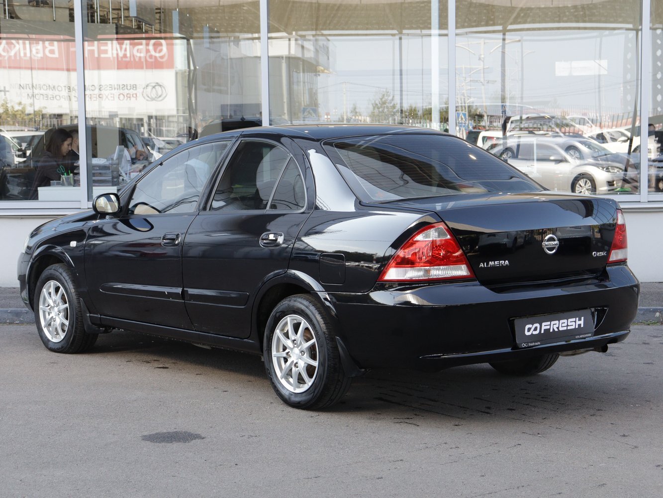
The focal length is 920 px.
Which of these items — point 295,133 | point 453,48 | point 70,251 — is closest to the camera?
point 295,133

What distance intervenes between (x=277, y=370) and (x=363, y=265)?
1.03 metres

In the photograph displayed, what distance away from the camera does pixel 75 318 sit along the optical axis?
6.97m

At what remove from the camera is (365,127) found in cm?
584

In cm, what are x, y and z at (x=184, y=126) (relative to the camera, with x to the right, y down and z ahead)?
(-201, -167, 1252)

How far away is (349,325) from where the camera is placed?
4.89 m

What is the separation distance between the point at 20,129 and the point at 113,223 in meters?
5.93

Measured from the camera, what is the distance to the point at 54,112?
38.8ft

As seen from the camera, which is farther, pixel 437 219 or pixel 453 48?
pixel 453 48

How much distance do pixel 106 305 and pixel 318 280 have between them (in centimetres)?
228

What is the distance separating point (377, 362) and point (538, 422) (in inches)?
37.9

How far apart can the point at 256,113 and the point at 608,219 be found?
7677 mm

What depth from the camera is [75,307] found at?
694 cm

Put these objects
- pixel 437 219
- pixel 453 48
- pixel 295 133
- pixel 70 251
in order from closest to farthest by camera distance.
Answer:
pixel 437 219 < pixel 295 133 < pixel 70 251 < pixel 453 48

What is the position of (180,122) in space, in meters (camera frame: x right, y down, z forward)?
(-2.07, -1.72, 12.52)

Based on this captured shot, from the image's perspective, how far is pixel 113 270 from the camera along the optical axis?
6.52 meters

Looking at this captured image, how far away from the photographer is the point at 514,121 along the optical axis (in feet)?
41.1

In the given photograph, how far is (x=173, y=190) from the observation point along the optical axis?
630 centimetres

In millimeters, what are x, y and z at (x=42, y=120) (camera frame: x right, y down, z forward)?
(-3736, -1662, 11852)

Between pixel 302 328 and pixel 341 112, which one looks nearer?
pixel 302 328

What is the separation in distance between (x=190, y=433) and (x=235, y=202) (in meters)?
1.56

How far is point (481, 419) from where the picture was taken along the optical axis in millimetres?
5090

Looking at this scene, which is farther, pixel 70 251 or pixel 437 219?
pixel 70 251
